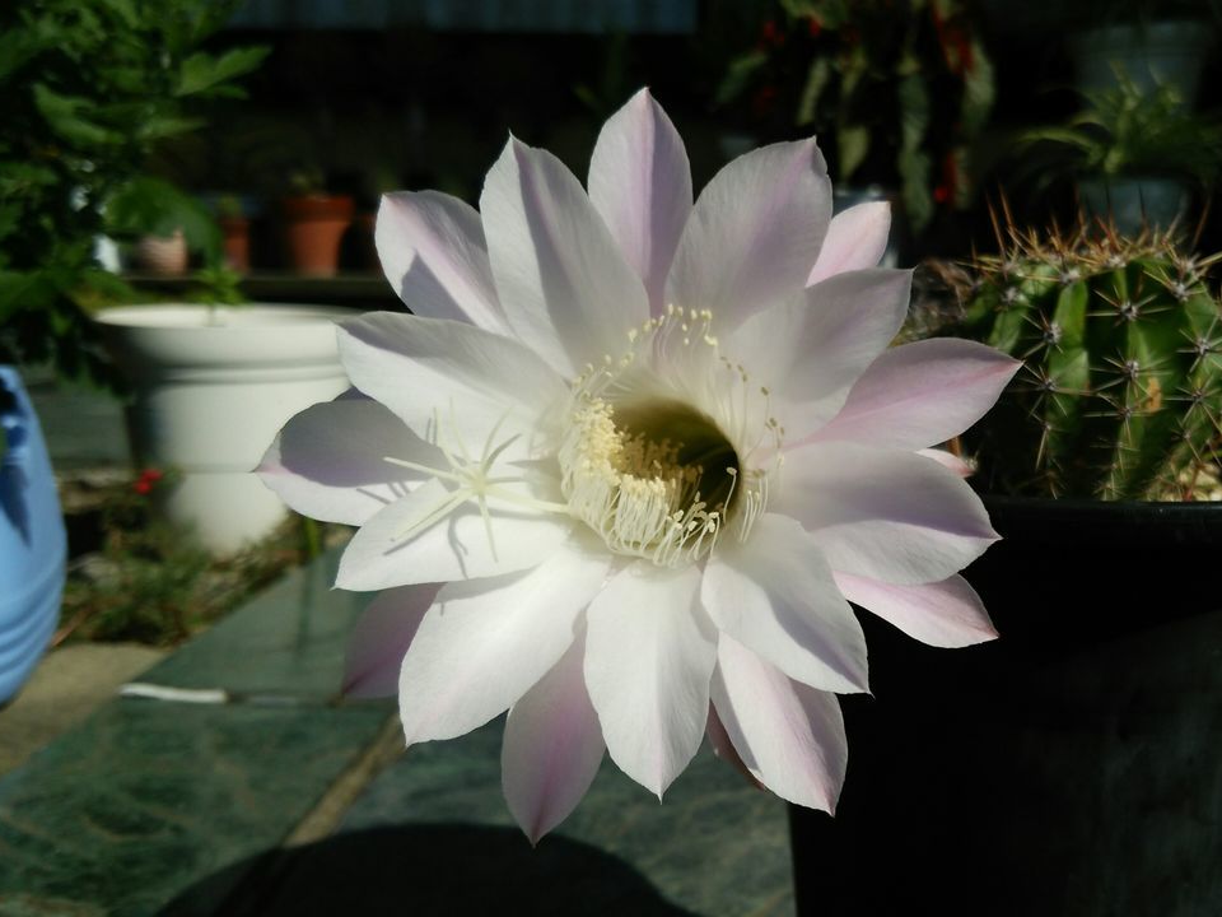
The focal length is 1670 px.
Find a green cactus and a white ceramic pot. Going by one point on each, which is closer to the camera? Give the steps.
Green cactus: pixel (1106, 367), depth ≈ 39.7 cm
White ceramic pot: pixel (222, 401), depth ≈ 89.2 cm
Compare the depths: 39.7 < 89.2
Answer: green cactus
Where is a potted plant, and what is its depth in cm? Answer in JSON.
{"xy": [1130, 617], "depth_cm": 36.6}
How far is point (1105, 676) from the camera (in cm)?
37.1
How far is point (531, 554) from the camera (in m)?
0.310
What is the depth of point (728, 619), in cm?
29.6
